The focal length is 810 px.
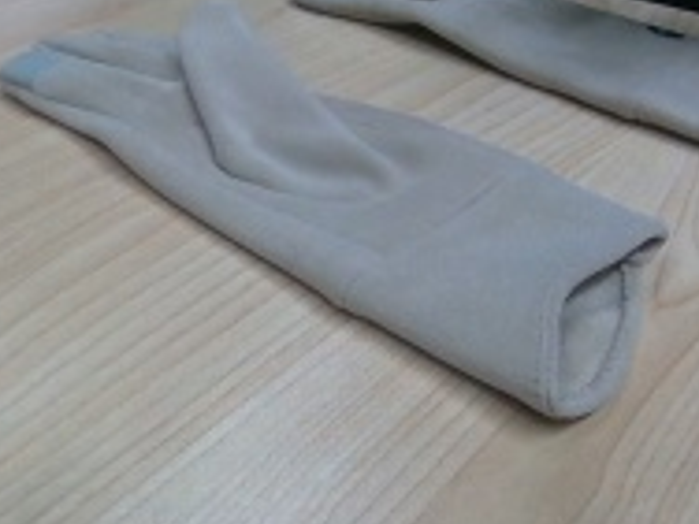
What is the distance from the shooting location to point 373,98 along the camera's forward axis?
31.5cm

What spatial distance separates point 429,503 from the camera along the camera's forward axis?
16.3 centimetres

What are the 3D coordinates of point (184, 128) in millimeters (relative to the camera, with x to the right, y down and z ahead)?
(-60, -48, 283)

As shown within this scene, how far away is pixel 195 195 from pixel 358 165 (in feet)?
0.18

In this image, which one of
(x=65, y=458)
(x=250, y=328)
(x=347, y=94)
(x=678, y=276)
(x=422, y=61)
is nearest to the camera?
(x=65, y=458)

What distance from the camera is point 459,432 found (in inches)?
7.03

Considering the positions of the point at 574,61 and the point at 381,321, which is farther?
the point at 574,61

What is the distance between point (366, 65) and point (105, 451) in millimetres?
220

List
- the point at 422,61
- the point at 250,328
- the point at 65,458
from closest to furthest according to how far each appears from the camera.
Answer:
the point at 65,458
the point at 250,328
the point at 422,61

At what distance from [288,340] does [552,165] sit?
126mm

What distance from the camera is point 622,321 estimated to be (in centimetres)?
21.4

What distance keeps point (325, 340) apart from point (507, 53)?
0.18 meters

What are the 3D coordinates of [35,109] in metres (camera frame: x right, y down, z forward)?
(-0.118, -0.057, 0.290)

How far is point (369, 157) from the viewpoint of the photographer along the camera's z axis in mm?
270

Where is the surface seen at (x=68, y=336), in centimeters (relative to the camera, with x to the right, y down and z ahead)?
(-6.9, 1.8, 19.2)

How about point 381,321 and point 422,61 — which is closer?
point 381,321

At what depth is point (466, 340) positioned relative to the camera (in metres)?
0.20

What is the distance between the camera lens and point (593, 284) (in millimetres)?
224

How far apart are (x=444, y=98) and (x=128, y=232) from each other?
14.4cm

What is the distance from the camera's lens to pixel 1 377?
179 millimetres

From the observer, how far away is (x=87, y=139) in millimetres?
274

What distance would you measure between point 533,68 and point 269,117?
0.369 feet

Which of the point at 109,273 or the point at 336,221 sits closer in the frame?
the point at 109,273
